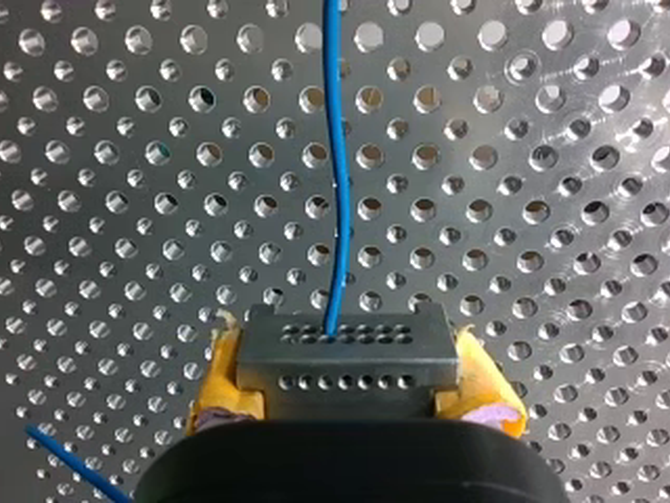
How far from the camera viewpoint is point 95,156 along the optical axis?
24.3cm

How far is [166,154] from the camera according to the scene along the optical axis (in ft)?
0.79

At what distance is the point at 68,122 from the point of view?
23.9 cm

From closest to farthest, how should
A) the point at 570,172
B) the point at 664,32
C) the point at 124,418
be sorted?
the point at 664,32
the point at 570,172
the point at 124,418

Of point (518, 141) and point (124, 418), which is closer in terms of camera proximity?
point (518, 141)

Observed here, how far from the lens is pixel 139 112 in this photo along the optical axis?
0.765 ft

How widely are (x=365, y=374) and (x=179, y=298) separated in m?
0.16

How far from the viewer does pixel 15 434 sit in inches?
12.41

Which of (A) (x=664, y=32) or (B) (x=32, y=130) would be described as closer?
(A) (x=664, y=32)

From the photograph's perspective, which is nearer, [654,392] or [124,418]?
[654,392]

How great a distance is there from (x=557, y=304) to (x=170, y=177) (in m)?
0.16

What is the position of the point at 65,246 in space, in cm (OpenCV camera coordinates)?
(-11.2, -0.2, 26.3)

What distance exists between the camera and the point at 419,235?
240 mm

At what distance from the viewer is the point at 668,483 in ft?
0.90

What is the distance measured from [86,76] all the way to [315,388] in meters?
0.16

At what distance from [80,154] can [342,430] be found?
0.657 ft

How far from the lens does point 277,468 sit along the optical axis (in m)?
0.07

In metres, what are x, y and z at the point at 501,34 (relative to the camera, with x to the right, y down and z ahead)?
(0.054, -0.070, 0.206)

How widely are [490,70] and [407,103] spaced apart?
0.096 feet

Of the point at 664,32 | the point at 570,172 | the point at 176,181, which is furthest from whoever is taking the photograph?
the point at 176,181

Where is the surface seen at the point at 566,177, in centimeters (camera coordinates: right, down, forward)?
(8.1, -2.6, 22.3)

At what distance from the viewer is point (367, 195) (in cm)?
23.5

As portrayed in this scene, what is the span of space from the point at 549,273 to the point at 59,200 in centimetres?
19.4
